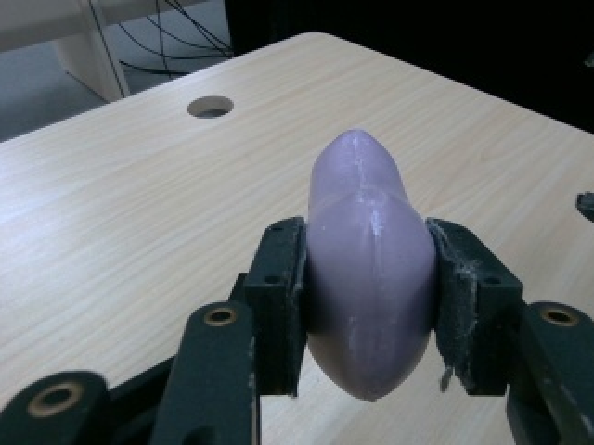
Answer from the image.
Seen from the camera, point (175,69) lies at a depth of 189.0 centimetres.
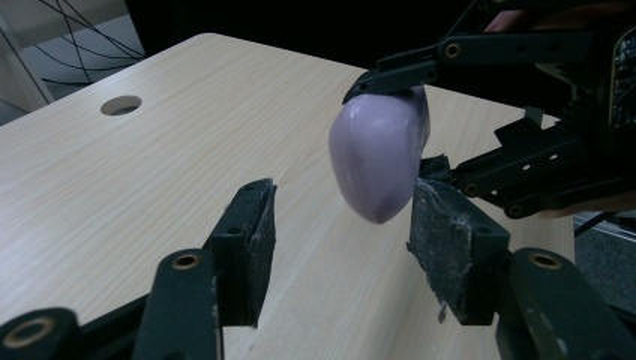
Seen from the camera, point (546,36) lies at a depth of 11.3 centimetres.
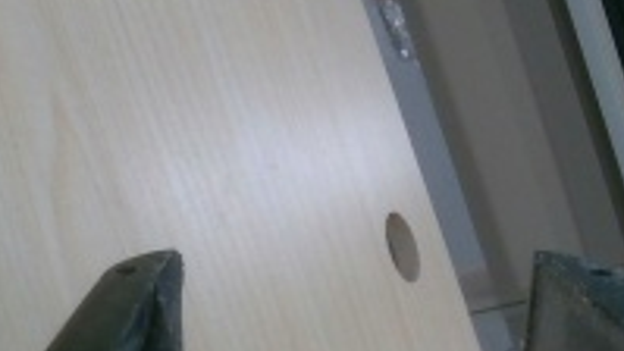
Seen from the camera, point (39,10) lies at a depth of 25.1 centimetres.
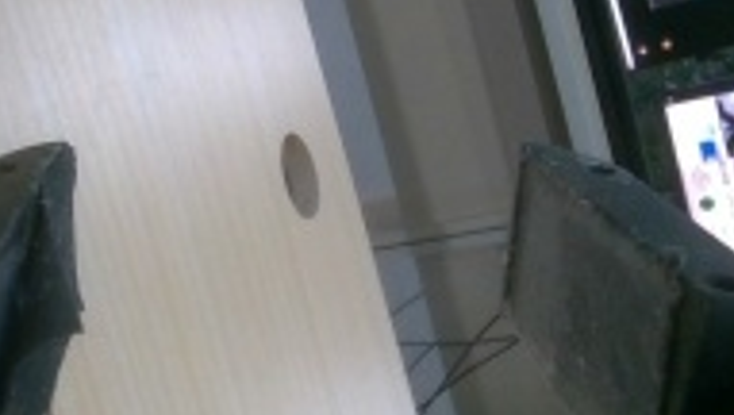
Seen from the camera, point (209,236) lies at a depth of 37.5 centimetres.
